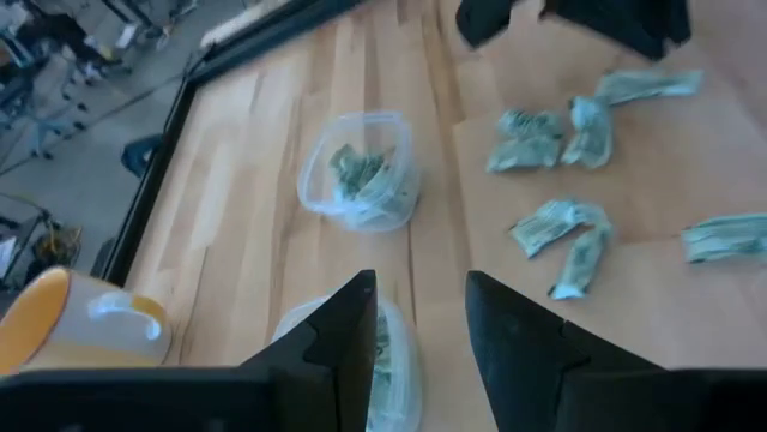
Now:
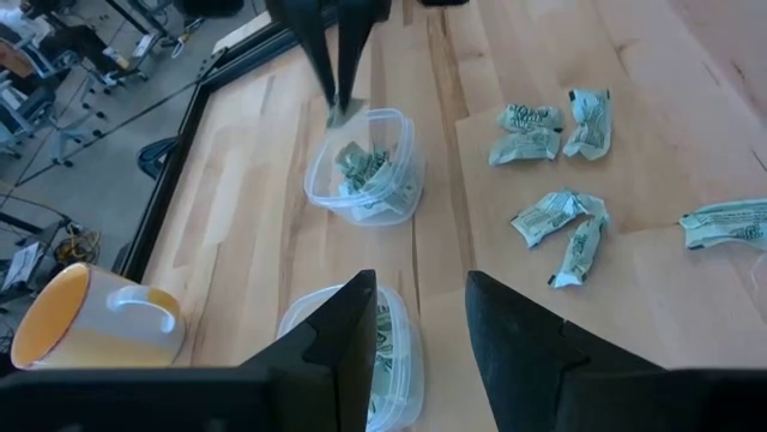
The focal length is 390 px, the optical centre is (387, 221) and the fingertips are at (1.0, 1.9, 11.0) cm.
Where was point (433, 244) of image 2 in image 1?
[429, 252]
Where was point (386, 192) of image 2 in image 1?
[383, 199]
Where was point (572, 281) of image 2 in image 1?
[573, 292]
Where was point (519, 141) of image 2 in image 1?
[518, 147]
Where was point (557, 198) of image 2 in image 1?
[557, 207]
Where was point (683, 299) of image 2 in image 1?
[684, 313]
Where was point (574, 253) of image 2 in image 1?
[575, 264]
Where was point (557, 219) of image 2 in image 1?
[557, 228]
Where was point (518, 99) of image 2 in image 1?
[517, 104]
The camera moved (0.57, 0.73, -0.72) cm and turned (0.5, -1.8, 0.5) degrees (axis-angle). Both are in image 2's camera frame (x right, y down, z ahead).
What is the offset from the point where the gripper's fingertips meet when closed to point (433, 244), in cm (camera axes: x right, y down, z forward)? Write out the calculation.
Match in image 1: (429, 252)
Lens distortion: small, but the parallax is too slight for a reliable depth
Depth ≈ 27.9 cm
Right of the camera = (x - centre x) · depth / focal length = (433 - 387) · 27.9 / 390 = 3.3 cm
Down from the camera = (y - centre y) · depth / focal length = (244 - 221) · 27.9 / 390 = 1.6 cm
Offset = (right, down, depth) - fingertips = (3.3, 1.6, 27.9) - (1.0, 1.9, 11.0) = (2.3, -0.3, 16.9) cm
Is that point where the fingertips would close? no
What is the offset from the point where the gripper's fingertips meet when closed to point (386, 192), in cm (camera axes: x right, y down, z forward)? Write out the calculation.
Match in image 1: (383, 199)
Lens distortion: small
With the camera's turn undone = (383, 199) rotated by (-0.5, 1.8, -0.5) degrees = (395, 202)
Disparity in y = 202 - 192 = 10 px
Pixels from centre = 202 - 221 = -19 px
Depth = (focal length · move down - pixels from centre · move ahead) / disparity = (390 · 0.73 - (-19) · (-0.72)) / 10 = (284.7 - 13.68) / 10 = 271.02 / 10 = 27.1 cm
Right of the camera = (x - centre x) · depth / focal length = (386 - 387) · 27.1 / 390 = -0.1 cm
Down from the camera = (y - centre y) · depth / focal length = (192 - 221) · 27.1 / 390 = -2.0 cm
Offset = (right, down, depth) - fingertips = (-0.1, -2.0, 27.1) - (1.0, 1.9, 11.0) = (-1.1, -3.9, 16.1) cm
Is that point where the fingertips would close? no
